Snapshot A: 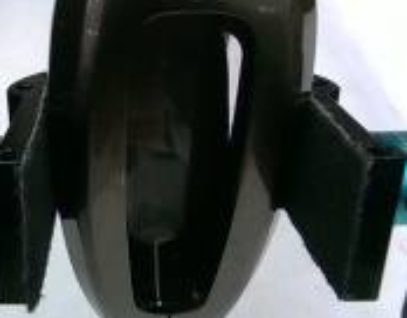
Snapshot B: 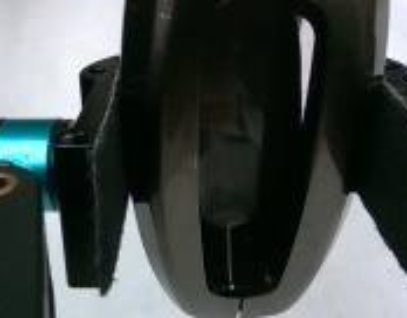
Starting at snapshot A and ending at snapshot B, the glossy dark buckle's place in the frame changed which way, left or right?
right

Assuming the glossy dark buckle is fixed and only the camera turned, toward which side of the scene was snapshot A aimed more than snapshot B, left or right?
right

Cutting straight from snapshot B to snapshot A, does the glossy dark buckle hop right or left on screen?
left

